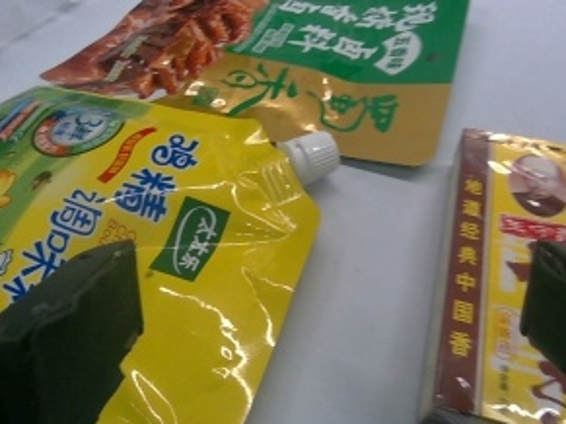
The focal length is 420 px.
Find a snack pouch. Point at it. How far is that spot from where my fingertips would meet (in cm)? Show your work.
Where the fingertips would meet: at (328, 257), depth ≈ 11.2 cm
Snack pouch: at (333, 67), depth ≈ 24.1 cm
Ahead = object depth - fingertip depth = 24.1 - 11.2 = 12.9 cm
Right of the fingertips ≈ 1.3 cm
Down from the fingertips ≈ -10.1 cm
Total distance = √(ahead² + right² + down²) = √(12.9² + 1.3² + (-10.1)²) = 16.4 cm
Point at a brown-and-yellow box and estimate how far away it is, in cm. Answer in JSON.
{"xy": [533, 189], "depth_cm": 15.9}
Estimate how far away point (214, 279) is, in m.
0.15
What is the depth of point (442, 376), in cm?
12.1
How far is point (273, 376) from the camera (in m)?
0.15
